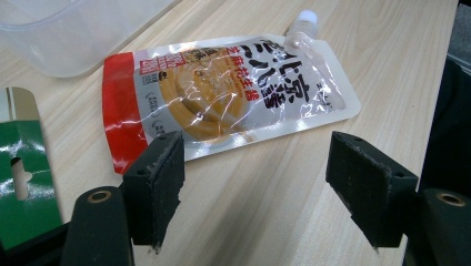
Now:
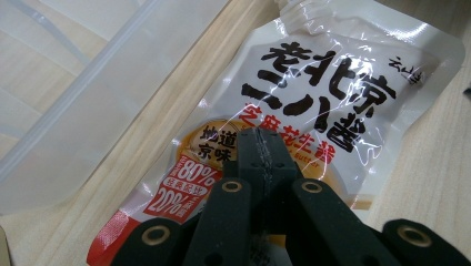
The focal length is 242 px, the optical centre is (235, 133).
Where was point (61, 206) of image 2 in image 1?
[72, 86]
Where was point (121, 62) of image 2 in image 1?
out of view
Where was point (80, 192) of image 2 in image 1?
[86, 79]
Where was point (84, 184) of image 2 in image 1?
[89, 75]
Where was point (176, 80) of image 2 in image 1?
[157, 26]
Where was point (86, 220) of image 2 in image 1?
[88, 94]
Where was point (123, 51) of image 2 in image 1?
out of view
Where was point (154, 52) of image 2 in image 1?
out of view
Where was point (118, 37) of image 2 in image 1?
out of view
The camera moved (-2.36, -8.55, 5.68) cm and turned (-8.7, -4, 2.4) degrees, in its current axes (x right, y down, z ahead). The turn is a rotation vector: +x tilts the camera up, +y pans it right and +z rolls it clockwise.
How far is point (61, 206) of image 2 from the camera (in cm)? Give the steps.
Same point in image 1: (72, 86)
Lens distortion: small
With the camera's turn undone = (72, 86) rotated by (8.7, 4, -2.4) degrees = (87, 56)
Shift in y = 56 − 206 = -150 px
Pixels from centre = 56 − 133 = -77 px
Depth = (focal length × move down − pixels from centre × move ahead) ÷ shift = (242 × (-8.55) − (-77) × 5.68) ÷ (-150) = (-2069.1 − (-437.36)) ÷ (-150) = -1631.74 ÷ (-150) = 10.9 cm
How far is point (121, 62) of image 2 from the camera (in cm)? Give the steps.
Same point in image 1: out of view, so can't triangulate
Depth ≈ 8.0 cm
